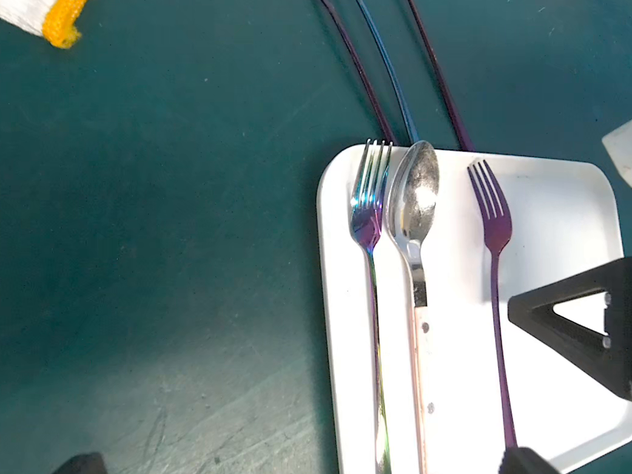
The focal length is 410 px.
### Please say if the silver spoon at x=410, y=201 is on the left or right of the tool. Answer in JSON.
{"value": "right"}

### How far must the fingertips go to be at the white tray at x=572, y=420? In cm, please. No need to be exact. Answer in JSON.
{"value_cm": 32}

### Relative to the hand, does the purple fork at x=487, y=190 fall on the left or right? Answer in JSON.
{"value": "right"}

